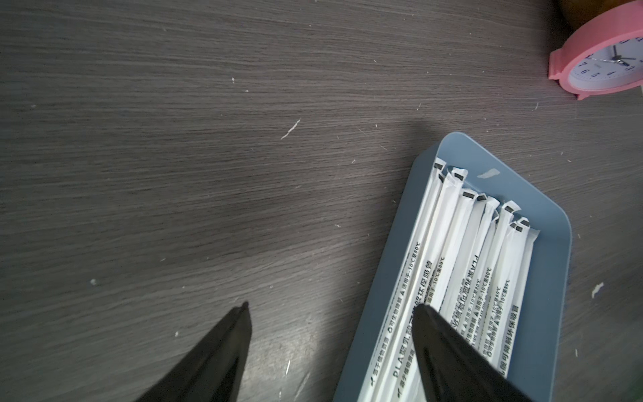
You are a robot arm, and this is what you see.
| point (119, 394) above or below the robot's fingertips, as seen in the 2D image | below |
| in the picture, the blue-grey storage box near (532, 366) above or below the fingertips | below |
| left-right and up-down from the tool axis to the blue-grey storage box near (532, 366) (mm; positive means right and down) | (195, 143) |
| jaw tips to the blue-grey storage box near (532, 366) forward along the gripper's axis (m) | 0.06 |
